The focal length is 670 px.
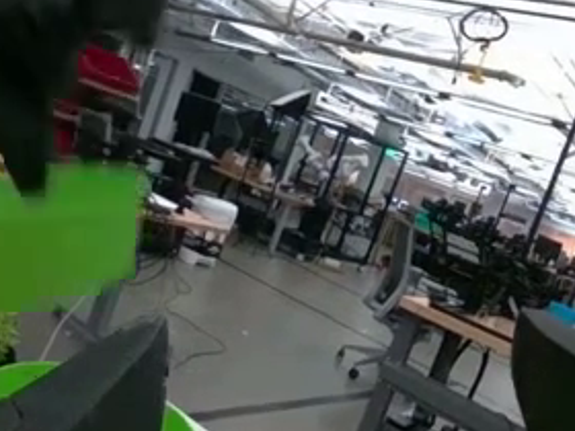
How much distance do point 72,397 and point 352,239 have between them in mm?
5101

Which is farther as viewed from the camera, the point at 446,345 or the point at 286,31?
the point at 286,31

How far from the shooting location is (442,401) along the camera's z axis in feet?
8.50

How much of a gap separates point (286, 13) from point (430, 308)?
3.24 meters

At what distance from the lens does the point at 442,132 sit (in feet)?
15.49

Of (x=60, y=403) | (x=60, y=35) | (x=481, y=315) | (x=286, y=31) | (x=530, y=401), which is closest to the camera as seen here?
(x=60, y=403)

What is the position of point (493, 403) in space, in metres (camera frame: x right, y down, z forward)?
(0.898, 0.820, 2.899)

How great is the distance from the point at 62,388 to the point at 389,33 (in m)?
5.04

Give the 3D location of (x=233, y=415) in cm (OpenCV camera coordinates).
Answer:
(-24.5, 90.0, 296.5)

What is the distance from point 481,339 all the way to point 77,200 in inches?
93.79

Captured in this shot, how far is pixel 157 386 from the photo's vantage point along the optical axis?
9.5 centimetres

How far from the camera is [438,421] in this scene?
2.81 metres

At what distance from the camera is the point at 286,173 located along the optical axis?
5265 millimetres

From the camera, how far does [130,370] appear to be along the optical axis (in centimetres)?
8.4

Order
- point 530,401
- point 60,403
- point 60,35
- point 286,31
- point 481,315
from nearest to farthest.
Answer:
point 60,403
point 530,401
point 60,35
point 481,315
point 286,31

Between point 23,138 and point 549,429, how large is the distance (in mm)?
320

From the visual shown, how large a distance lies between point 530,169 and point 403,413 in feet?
7.29

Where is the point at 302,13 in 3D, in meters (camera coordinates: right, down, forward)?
(0.116, -1.552, 5.133)

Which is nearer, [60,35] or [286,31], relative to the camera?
[60,35]

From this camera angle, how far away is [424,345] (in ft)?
9.36

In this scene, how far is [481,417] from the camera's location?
98.12 inches

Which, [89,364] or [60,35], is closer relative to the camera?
[89,364]

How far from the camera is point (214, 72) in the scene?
520.7 centimetres
